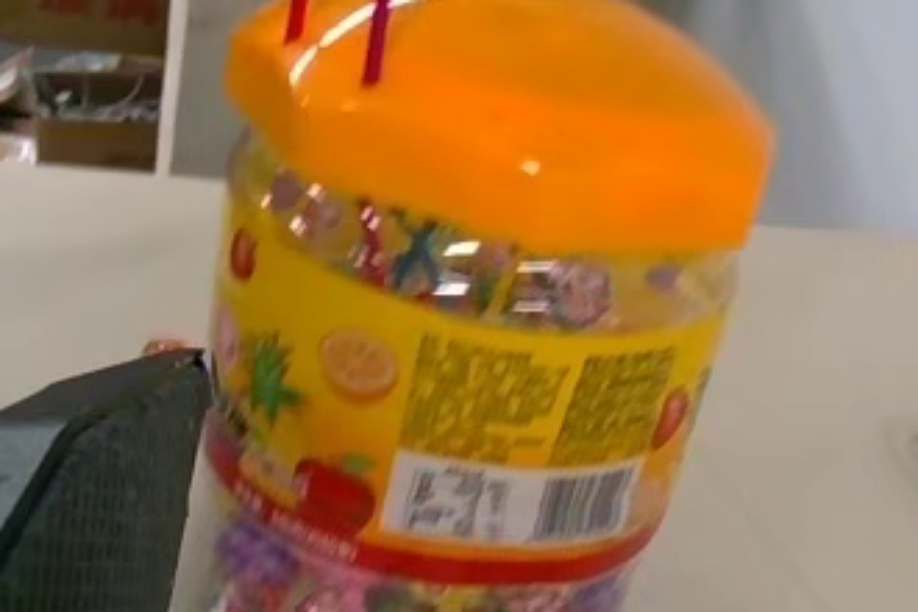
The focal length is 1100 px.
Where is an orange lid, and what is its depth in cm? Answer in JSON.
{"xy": [541, 115], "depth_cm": 24.1}
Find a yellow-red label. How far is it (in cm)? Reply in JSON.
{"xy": [429, 446], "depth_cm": 25.7}
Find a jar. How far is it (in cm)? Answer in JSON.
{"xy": [479, 265], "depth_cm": 24.4}
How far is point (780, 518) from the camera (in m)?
0.476
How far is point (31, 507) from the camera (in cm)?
6.7
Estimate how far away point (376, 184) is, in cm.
24.3
